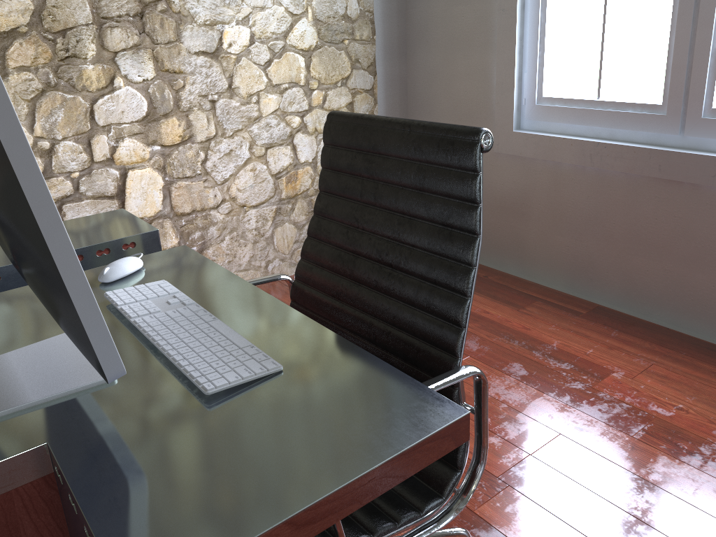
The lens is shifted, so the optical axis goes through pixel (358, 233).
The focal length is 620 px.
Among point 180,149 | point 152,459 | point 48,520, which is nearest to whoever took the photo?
point 152,459

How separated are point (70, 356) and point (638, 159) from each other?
221 cm

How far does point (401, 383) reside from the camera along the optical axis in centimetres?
83

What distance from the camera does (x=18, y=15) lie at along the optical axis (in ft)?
7.13

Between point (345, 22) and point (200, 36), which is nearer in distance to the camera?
point (200, 36)

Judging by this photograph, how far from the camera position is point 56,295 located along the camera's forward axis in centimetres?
70

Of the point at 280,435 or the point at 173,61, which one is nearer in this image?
the point at 280,435

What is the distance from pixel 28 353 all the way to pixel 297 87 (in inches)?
86.1

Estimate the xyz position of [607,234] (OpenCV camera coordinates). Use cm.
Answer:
(106, 0, 263)

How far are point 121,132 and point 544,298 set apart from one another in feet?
6.32

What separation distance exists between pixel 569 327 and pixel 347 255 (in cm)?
154

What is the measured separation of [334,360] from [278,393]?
0.11m

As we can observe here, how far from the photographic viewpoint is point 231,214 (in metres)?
2.87

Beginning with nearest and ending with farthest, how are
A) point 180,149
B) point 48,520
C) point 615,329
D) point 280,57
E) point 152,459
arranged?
1. point 152,459
2. point 48,520
3. point 615,329
4. point 180,149
5. point 280,57

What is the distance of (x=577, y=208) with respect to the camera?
2.72 metres

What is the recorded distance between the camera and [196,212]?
2.76 metres

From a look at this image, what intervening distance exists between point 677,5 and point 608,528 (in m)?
1.82

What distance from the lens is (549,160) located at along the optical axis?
9.07 ft

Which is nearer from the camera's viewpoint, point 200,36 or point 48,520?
point 48,520

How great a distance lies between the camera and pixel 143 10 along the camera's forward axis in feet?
7.97

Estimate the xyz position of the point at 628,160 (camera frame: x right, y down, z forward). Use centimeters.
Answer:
(108, -29, 247)

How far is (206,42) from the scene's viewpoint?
8.57ft

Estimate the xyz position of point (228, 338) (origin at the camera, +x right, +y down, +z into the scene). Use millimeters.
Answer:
(-200, 161, 956)
